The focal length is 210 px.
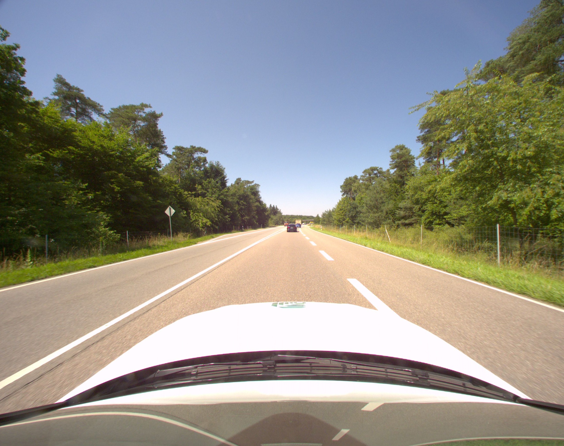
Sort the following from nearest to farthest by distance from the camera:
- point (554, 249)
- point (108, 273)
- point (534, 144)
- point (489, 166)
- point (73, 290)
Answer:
point (73, 290) → point (108, 273) → point (534, 144) → point (554, 249) → point (489, 166)

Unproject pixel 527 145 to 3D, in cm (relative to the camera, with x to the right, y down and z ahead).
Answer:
(880, -274, 769)

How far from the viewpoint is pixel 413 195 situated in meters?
32.7

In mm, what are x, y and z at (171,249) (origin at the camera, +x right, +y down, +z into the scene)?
(-6834, 1599, 12563)

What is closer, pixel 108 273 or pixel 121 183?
pixel 108 273

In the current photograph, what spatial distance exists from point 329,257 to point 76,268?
920 centimetres

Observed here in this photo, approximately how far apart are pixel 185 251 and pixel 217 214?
1026 inches

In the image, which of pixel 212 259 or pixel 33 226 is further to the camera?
pixel 33 226

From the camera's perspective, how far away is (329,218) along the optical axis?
244ft

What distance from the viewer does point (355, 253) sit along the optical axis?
35.0ft

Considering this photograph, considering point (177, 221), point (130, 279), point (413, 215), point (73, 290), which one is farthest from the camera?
point (413, 215)

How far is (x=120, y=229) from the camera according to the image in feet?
58.7

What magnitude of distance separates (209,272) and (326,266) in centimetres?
396

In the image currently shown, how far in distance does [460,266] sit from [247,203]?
210 feet

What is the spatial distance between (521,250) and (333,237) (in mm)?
14716

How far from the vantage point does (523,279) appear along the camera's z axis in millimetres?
4835

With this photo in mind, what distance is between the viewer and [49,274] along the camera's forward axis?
6.24 meters

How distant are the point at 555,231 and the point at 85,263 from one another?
678 inches

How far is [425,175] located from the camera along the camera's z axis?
32540mm

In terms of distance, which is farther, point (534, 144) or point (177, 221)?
point (177, 221)

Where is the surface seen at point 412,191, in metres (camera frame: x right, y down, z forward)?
(19.87, -4.65, 33.09)

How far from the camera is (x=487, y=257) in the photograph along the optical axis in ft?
29.2

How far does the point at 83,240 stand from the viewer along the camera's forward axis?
1334 cm
